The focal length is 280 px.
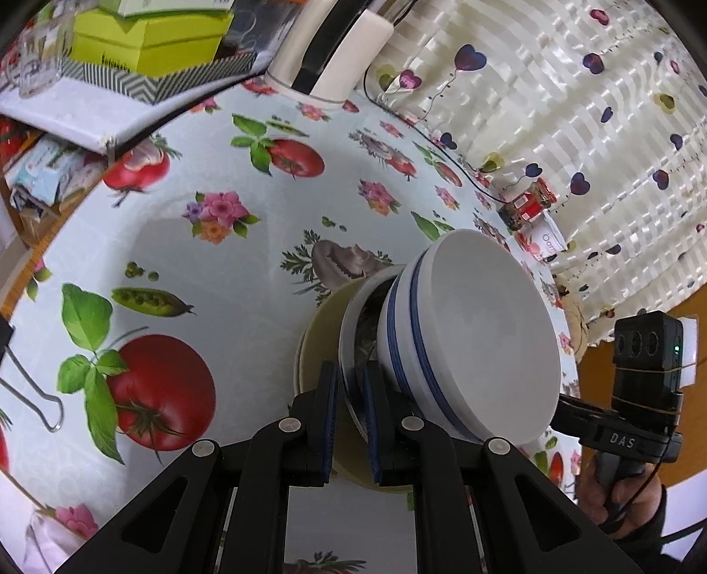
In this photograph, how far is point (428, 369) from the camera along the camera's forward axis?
0.090m

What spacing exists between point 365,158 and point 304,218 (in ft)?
0.545

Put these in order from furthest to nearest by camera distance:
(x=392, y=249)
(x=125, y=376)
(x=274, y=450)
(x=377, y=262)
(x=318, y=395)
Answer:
1. (x=392, y=249)
2. (x=377, y=262)
3. (x=125, y=376)
4. (x=318, y=395)
5. (x=274, y=450)

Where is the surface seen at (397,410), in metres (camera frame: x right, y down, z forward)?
(0.014, 0.040, 0.084)

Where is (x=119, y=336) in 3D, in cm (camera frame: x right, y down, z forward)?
(-13.5, 2.7, 11.9)

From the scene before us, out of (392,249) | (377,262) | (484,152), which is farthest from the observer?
(484,152)

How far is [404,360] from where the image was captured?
0.099 meters

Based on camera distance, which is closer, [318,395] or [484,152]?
[318,395]

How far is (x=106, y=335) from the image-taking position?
114 millimetres

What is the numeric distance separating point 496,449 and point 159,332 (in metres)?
0.171

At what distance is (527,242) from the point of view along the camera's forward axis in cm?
57.5

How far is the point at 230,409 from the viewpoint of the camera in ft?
0.451

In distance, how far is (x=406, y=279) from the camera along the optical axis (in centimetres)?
11.1

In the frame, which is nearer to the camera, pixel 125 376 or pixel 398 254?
pixel 125 376

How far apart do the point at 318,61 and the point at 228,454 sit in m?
0.378

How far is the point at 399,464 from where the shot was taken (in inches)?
2.50

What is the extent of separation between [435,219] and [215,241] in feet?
0.915

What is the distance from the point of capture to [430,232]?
1.101 ft

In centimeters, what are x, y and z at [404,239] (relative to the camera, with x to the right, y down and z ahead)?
(5.5, -5.1, 29.6)

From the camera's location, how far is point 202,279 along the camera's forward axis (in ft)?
0.540

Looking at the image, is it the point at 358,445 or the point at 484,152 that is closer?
the point at 358,445

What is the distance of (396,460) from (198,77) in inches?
16.45

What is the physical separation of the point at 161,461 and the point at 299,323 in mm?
127
